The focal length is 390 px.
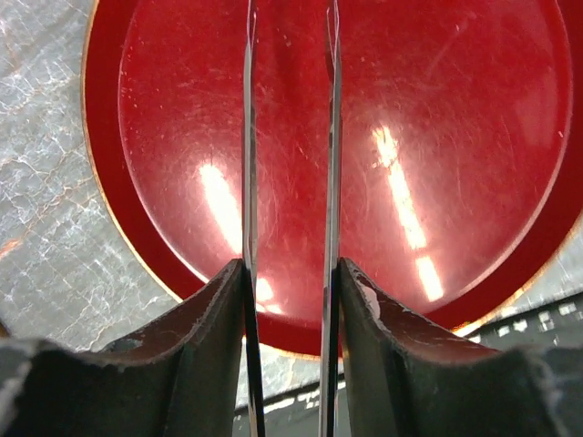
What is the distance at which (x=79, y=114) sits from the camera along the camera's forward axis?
24.6 centimetres

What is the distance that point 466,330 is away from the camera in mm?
244

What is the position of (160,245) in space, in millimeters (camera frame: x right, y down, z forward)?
(-83, 17, 251)

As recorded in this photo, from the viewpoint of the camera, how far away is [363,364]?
0.088m

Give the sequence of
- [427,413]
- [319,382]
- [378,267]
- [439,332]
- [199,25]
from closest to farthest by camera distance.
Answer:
[427,413], [439,332], [199,25], [378,267], [319,382]

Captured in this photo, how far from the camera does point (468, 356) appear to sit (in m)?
0.062

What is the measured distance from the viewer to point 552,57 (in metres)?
0.235

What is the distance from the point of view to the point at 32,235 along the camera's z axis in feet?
0.853

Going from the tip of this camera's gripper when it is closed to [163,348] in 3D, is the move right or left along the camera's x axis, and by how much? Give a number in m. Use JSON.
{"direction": "left", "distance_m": 0.023}

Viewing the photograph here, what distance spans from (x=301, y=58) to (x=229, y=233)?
0.385ft

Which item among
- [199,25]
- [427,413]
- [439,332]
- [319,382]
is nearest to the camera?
[427,413]

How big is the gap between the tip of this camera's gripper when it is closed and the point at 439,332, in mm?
74

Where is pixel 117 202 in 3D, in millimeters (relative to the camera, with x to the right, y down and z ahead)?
(-103, -9, 234)

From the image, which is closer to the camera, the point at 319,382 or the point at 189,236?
the point at 189,236

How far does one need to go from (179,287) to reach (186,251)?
0.026 metres

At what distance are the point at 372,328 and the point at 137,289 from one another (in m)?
0.220

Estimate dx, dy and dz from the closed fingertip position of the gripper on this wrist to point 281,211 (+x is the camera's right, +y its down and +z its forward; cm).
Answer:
(-0.6, -2.3, 10.3)

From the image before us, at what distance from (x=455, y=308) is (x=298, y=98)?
0.554 feet

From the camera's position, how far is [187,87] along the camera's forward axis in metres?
0.240

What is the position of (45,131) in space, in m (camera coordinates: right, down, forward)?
(-0.155, -0.055, 0.248)

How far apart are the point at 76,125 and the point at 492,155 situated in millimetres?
262

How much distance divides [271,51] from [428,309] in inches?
7.68

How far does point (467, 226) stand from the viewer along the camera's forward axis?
0.834 feet

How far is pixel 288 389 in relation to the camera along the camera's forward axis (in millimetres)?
280

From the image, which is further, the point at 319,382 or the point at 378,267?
the point at 319,382

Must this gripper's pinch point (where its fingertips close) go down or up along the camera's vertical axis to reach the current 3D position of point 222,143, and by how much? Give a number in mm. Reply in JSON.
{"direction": "up", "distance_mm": 66}

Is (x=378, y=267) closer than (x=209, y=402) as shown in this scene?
No
